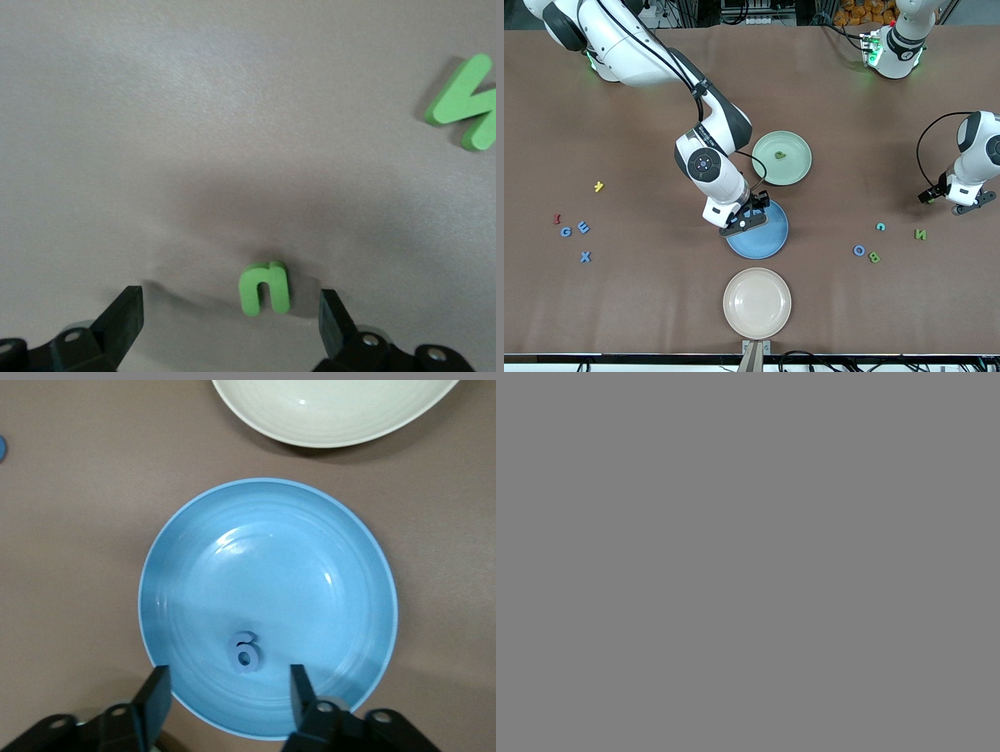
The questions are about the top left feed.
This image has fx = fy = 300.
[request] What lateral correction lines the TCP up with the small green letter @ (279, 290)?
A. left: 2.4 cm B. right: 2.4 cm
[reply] B.
